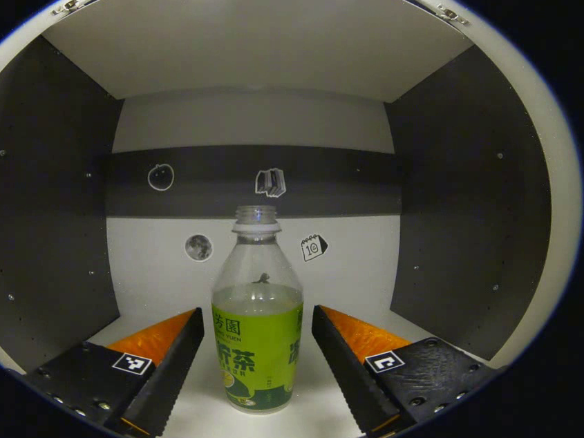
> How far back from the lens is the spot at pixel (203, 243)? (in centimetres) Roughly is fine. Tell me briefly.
Approximately 28 cm.
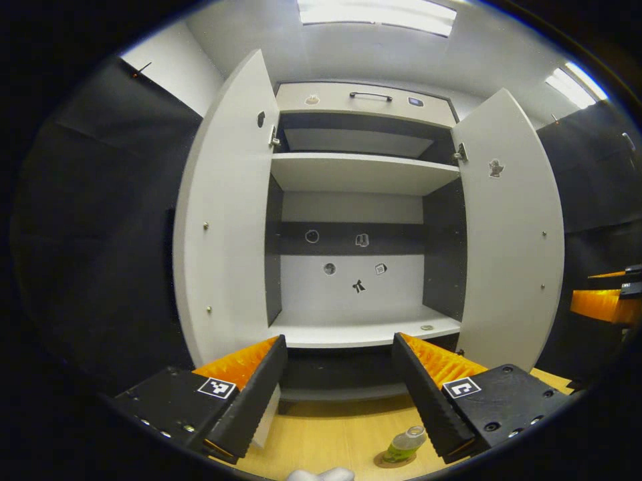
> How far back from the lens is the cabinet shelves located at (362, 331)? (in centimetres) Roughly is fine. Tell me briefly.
Approximately 46 cm.
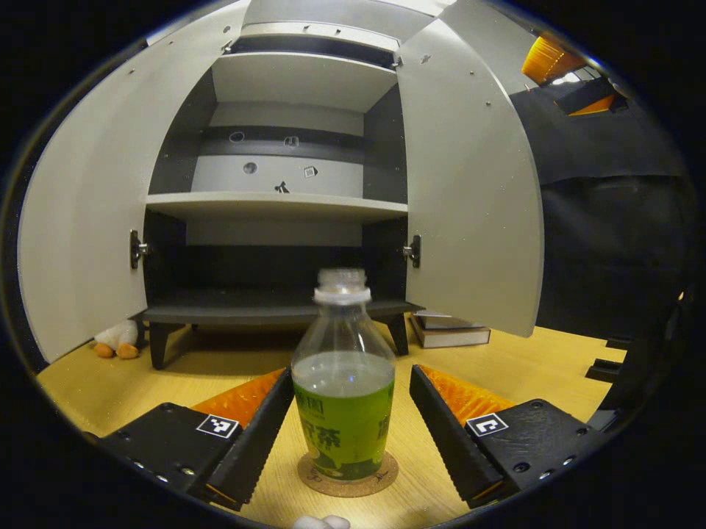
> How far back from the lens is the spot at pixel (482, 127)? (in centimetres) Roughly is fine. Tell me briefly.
Approximately 23 cm.
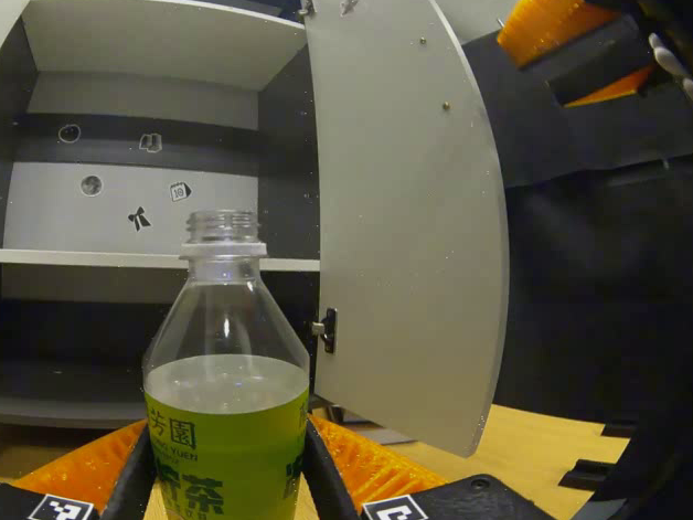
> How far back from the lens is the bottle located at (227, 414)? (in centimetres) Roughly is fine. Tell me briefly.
Approximately 9 cm.
